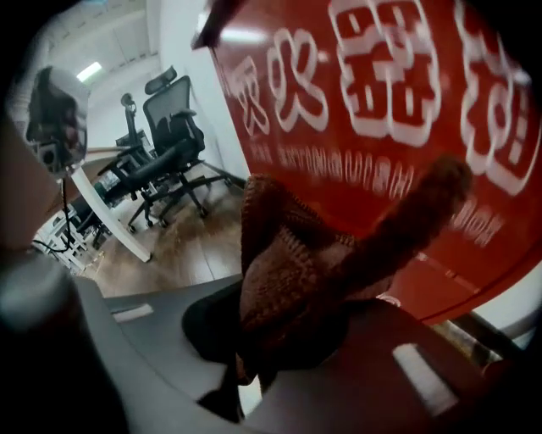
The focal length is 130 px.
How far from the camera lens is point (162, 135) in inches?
28.56

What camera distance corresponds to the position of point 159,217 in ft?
2.527

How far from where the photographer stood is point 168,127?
0.710 meters
